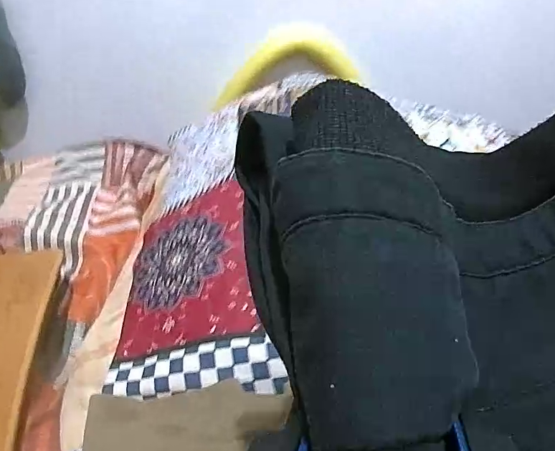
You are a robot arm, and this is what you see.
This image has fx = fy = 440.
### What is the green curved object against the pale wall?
The curved object is yellow, not green.

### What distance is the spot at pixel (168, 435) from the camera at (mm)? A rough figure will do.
approximately 247 millimeters

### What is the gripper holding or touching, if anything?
It seems to be holding a piece of dark cloth, though the gripper itself is mostly hidden.

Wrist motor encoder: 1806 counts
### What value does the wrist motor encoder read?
1806 counts

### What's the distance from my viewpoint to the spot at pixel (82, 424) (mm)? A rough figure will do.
approximately 330 millimeters

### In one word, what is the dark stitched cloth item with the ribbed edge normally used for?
Wearing

